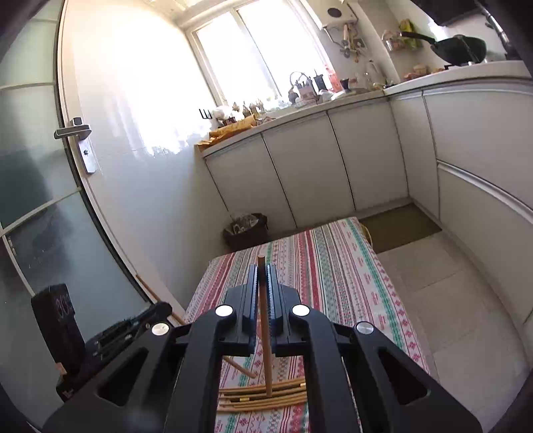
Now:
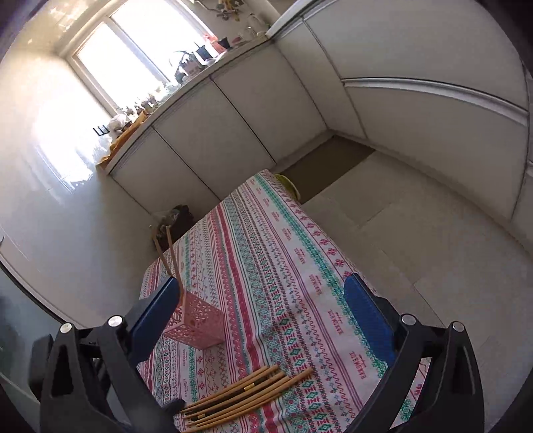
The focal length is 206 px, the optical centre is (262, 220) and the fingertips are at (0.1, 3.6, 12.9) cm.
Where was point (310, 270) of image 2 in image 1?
[380, 311]
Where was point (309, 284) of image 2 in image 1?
[377, 321]
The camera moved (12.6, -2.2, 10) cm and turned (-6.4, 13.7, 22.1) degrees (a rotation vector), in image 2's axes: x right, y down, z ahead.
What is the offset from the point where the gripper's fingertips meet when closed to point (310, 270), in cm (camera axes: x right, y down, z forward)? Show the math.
In image 1: (380, 311)
Lens distortion: too large to triangulate
Estimated depth ≈ 32.1 cm
Right of the camera ≈ 7.8 cm
Down from the camera ≈ 8.2 cm
From the fingertips = (right, down, depth) − fingertips = (7.8, 8.2, 32.1) − (0.1, 3.6, 12.9) = (7.7, 4.6, 19.2) cm
Would closing now pinch that exact spot? no
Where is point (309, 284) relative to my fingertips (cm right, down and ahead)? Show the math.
In image 1: (377, 321)
Lens distortion: too large to triangulate
Estimated depth ≈ 30.1 cm
Right of the camera ≈ 7.2 cm
Down from the camera ≈ 9.9 cm
From the fingertips = (right, down, depth) − fingertips = (7.2, 9.9, 30.1) − (0.1, 3.6, 12.9) = (7.1, 6.3, 17.2) cm
Would closing now pinch that exact spot? no
